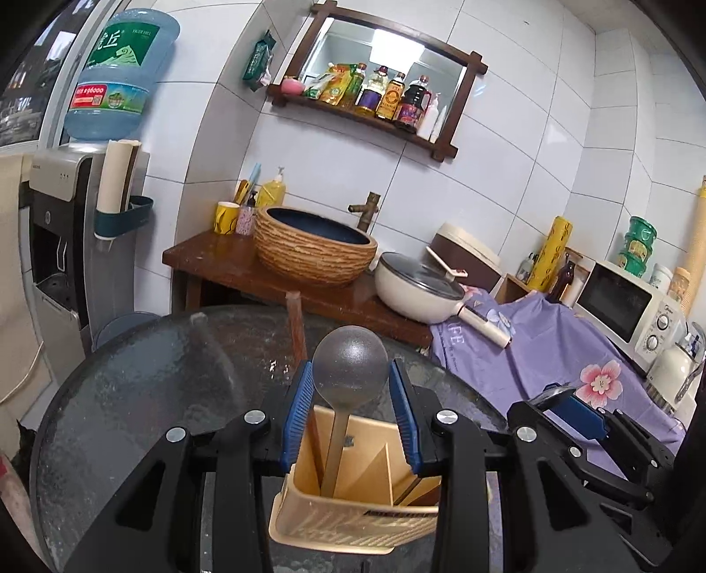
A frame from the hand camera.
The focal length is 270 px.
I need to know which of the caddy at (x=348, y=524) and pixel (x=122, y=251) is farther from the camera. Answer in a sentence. For the caddy at (x=348, y=524) versus pixel (x=122, y=251), the deeper object is pixel (x=122, y=251).
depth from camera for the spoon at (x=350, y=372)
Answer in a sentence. The estimated depth of the spoon at (x=350, y=372) from the camera is 115 mm.
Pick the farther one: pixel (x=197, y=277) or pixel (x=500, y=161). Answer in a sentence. Between pixel (x=197, y=277) and pixel (x=500, y=161), the one lying at greater depth is pixel (x=500, y=161).
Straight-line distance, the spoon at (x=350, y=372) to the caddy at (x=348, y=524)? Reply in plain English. Straight-line distance, the spoon at (x=350, y=372) to the caddy at (x=348, y=524): 122 mm.
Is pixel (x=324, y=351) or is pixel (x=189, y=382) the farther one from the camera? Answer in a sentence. Comparing how far pixel (x=324, y=351) and pixel (x=189, y=382) are from the camera, the farther is pixel (x=189, y=382).
